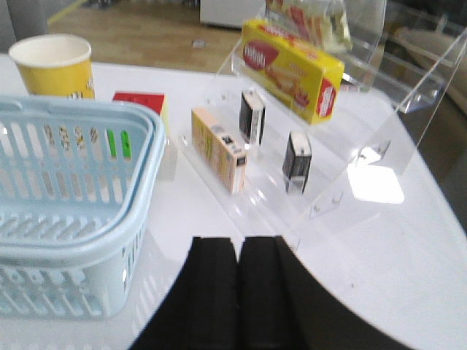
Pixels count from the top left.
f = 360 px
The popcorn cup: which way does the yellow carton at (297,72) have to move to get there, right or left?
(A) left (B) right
A
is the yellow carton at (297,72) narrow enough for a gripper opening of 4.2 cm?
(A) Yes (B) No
B
